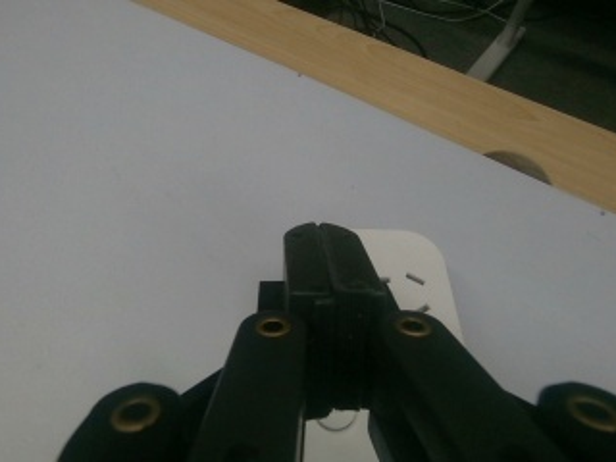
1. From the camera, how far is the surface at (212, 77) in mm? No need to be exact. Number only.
282
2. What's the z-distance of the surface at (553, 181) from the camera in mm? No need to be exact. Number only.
279
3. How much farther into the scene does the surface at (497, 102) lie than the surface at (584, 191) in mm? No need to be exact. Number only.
46
